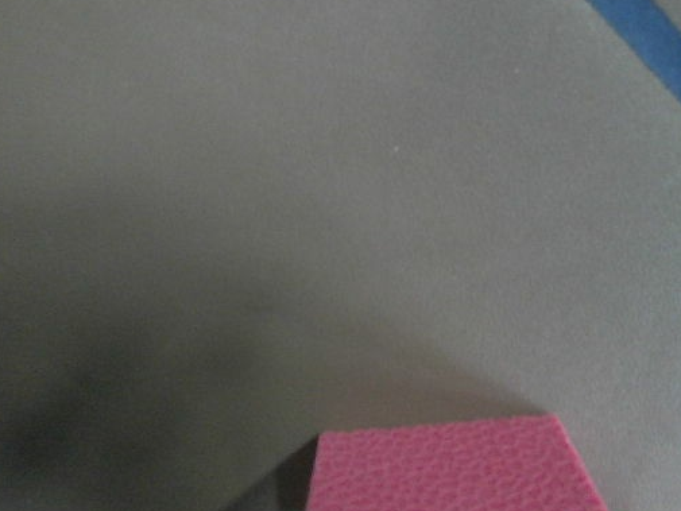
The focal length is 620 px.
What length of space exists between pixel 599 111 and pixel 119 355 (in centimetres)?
13.1

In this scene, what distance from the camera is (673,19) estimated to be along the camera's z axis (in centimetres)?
13.4

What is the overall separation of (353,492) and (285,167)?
0.076 metres

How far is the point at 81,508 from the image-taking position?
0.173 metres

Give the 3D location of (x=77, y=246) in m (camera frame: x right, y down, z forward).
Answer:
(-0.064, -0.002, 0.154)

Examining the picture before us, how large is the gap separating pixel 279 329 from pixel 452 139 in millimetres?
63

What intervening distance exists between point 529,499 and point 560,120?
0.276ft

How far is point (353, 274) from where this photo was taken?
15.3 cm

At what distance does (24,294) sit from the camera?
0.158 metres

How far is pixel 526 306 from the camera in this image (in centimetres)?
15.3

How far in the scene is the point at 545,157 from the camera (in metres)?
0.143

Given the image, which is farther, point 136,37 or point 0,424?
point 0,424

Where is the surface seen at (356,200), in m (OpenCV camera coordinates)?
(0.004, -0.013, 0.148)

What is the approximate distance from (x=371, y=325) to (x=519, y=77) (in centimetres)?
6.9

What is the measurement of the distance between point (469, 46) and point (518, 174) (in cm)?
3.2

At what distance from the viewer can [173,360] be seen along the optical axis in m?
0.161

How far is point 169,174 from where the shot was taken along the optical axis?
0.488ft

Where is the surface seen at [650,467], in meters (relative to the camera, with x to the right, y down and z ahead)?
(0.081, 0.055, 0.162)

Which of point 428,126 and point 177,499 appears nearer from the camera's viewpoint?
point 428,126

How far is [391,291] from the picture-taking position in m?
0.153
